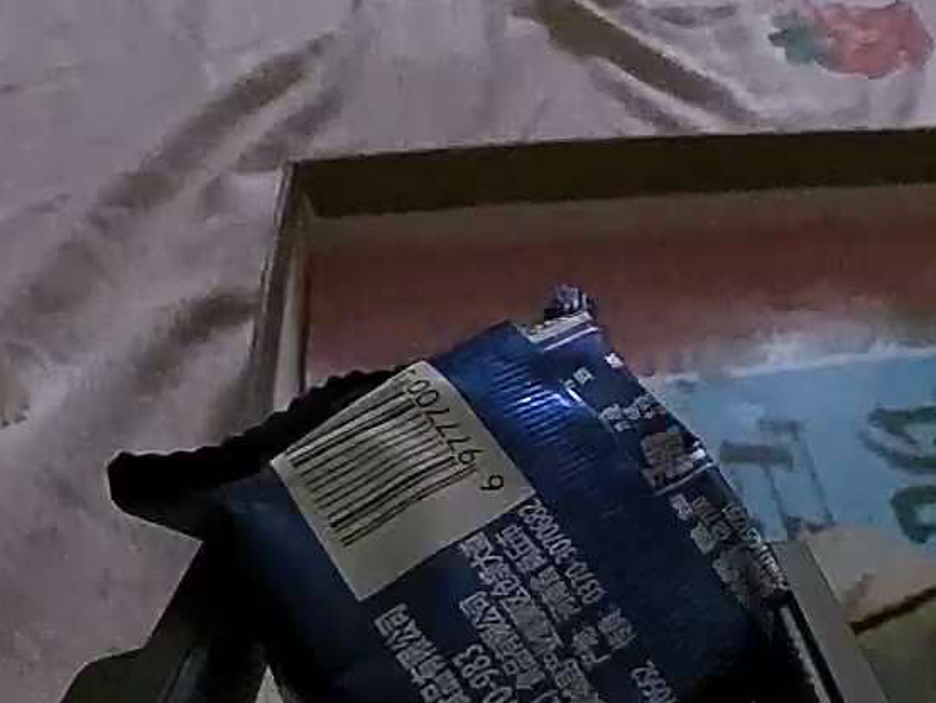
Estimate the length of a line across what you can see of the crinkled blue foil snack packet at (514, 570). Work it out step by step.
True span: about 5.1 cm
Edge pixels: (290, 701), (709, 457)
Apparent span = sqrt((709 - 290)^2 + (701 - 457)^2) = 485 px
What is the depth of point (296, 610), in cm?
9.7
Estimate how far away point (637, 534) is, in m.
0.105
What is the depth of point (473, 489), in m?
0.106
